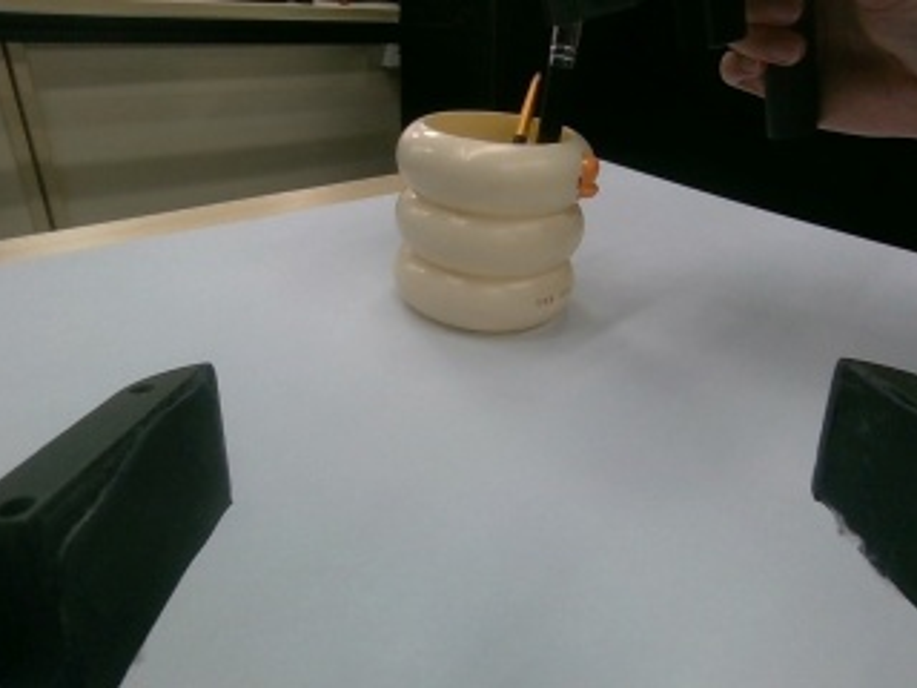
### Exceeds 0.057 m in width: the cup?
Yes

### How far into the scene is the cup, counting from the camera? Reply in plain English.
The cup lies at roughly 0.302 m from the camera.

